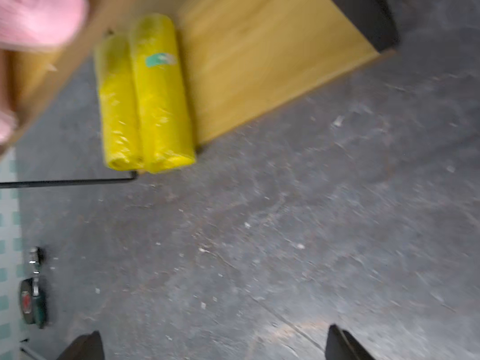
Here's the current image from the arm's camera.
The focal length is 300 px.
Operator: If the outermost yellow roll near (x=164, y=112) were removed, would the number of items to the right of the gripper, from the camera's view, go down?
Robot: No
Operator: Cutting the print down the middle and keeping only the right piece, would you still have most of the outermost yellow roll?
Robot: No
